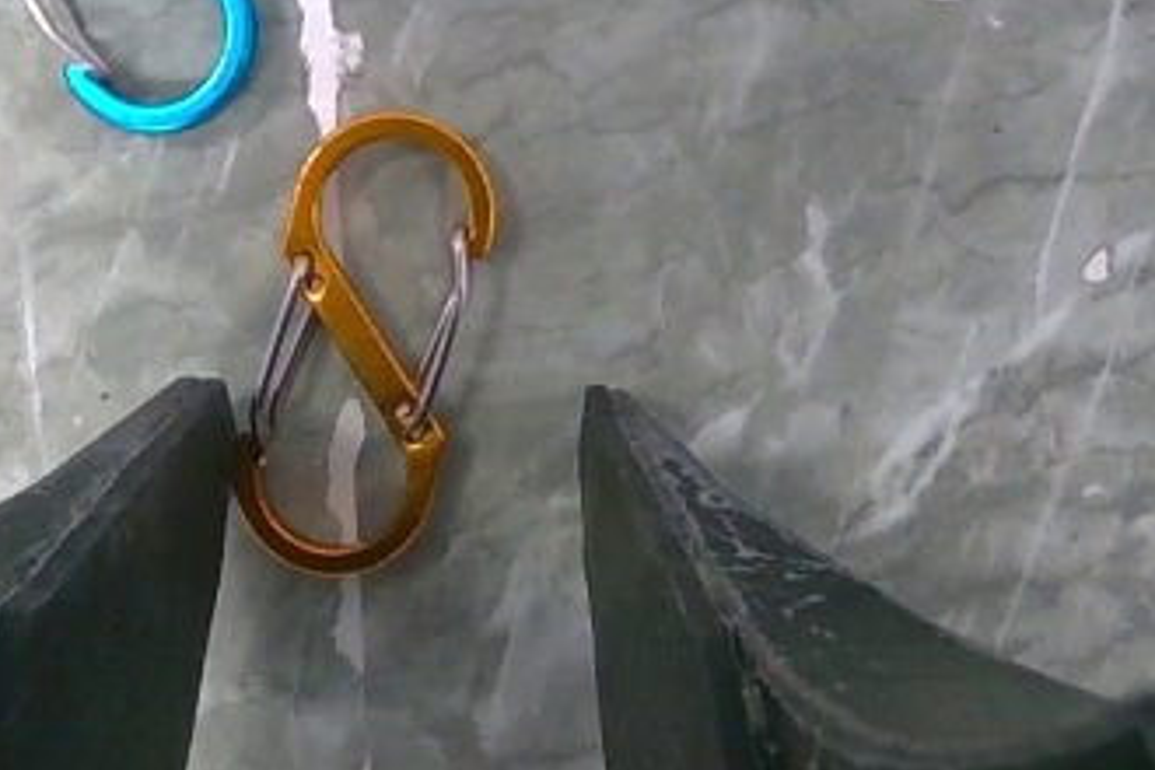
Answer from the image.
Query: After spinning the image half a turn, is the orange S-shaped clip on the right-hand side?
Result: Yes
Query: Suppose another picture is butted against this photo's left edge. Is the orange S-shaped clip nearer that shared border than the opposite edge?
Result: Yes
